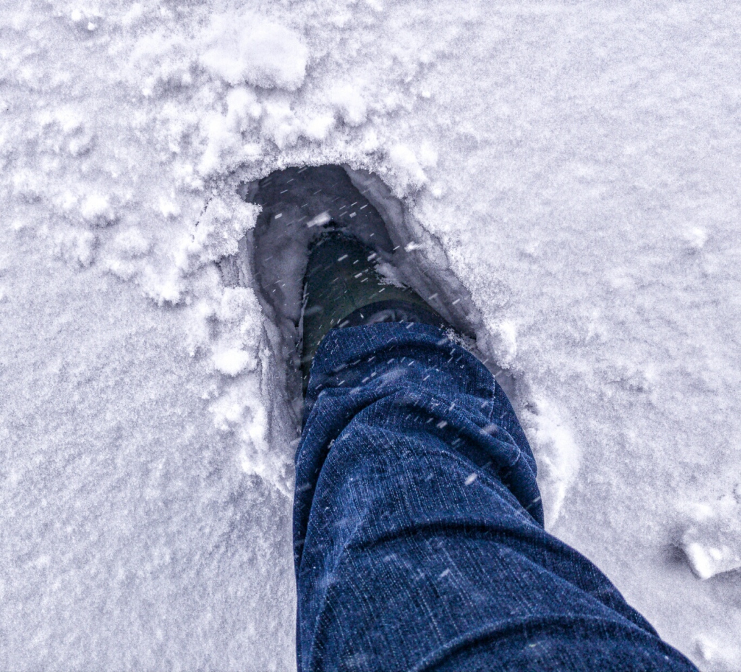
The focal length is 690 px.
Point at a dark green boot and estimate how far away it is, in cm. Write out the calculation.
Pixel: (351, 294)
Opposite edges: (304, 289), (442, 317)
Size in pixels = sqrt((442 - 304)**2 + (317 - 289)**2) = 141 px
True size ~ 10.4 cm
Distance = focal length * true size / size in pixels = 690 * 10.4 / 141 = 50.9 cm
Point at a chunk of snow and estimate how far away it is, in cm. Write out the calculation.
Pixel: (254, 52)
Opposite edges: (204, 37), (305, 67)
Size in pixels = sqrt((305 - 204)**2 + (67 - 37)**2) = 105 px
True size ~ 7.1 cm
Distance = focal length * true size / size in pixels = 690 * 7.1 / 105 = 46.7 cm
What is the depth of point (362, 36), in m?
0.474
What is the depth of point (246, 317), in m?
0.477
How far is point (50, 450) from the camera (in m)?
0.472
